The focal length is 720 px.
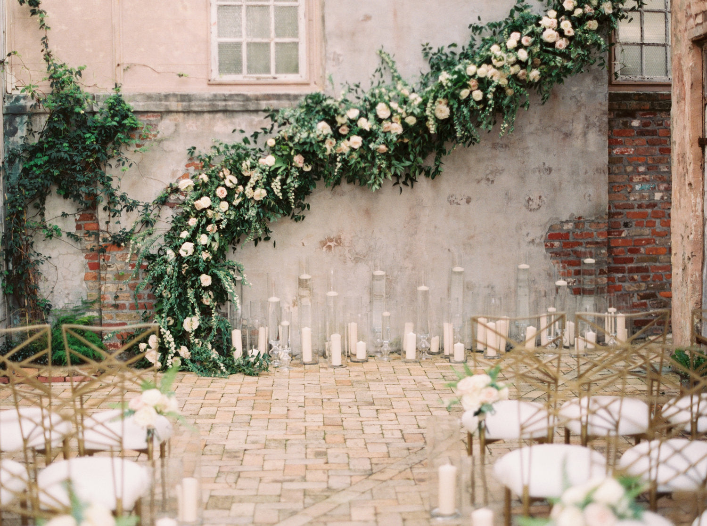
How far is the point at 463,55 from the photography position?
646 centimetres

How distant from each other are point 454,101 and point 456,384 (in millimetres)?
3383

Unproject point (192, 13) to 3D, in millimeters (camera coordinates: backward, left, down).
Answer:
(-6461, 1447, -2241)

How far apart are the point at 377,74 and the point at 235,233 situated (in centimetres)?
194

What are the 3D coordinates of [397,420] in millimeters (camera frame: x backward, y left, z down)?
(-4844, -294, 1061)

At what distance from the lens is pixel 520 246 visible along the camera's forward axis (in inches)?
269

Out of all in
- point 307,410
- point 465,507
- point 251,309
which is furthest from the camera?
point 251,309

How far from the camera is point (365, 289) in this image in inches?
265

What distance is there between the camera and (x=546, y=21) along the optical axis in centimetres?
616

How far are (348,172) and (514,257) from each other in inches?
70.4

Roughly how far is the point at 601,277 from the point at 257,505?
15.0ft

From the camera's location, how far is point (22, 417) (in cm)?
346

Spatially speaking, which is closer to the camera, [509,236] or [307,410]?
[307,410]

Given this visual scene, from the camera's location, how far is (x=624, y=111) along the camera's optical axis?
7.04 meters

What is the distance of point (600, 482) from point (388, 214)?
15.9ft

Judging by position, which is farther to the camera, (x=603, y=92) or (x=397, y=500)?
(x=603, y=92)

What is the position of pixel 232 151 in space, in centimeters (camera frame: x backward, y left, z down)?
(-642, 108, -100)

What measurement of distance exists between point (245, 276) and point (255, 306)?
0.28 meters

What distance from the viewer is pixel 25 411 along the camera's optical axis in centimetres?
369

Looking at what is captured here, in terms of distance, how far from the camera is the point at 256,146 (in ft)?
21.4

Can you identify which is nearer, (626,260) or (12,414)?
(12,414)

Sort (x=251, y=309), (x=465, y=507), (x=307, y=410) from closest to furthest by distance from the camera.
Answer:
(x=465, y=507) < (x=307, y=410) < (x=251, y=309)

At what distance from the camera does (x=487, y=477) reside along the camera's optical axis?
3553 millimetres
